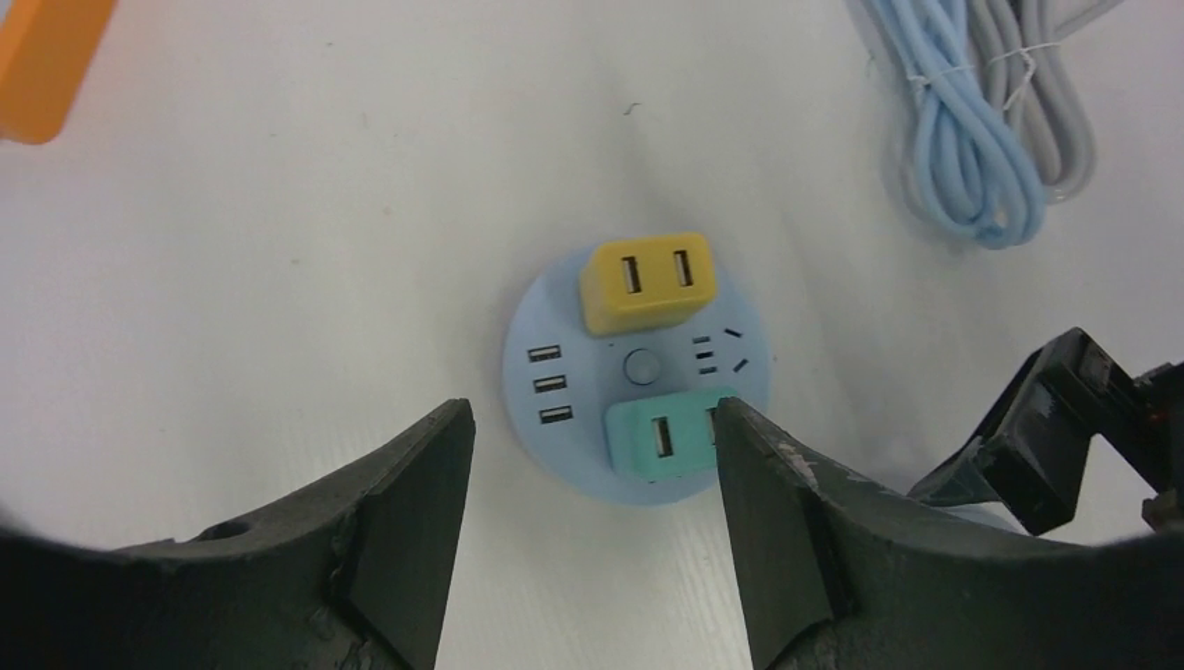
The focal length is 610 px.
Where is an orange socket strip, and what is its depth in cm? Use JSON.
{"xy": [59, 62], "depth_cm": 23.7}
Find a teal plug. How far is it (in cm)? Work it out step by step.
Location: (659, 429)
Edge pixels: (668, 396), (681, 475)
Apparent size = √((681 - 668)² + (475 - 396)²) = 80 px
Physical size ≈ 2.6 cm
Distance = focal length · physical size / apparent size = 610 · 2.6 / 80 = 19.8 cm
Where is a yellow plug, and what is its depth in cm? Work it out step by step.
Location: (647, 275)
Edge pixels: (581, 293), (714, 273)
Apparent size = √((714 - 581)² + (293 - 273)²) = 134 px
Physical size ≈ 4.7 cm
Distance = focal length · physical size / apparent size = 610 · 4.7 / 134 = 21.4 cm
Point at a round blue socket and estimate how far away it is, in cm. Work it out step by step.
Location: (573, 373)
Edge pixels: (502, 360), (766, 398)
Apparent size = √((766 - 502)² + (398 - 360)²) = 267 px
Physical size ≈ 10.9 cm
Distance = focal length · physical size / apparent size = 610 · 10.9 / 267 = 24.9 cm
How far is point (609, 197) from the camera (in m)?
0.279
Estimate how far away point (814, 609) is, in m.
0.081
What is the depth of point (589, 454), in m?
0.248
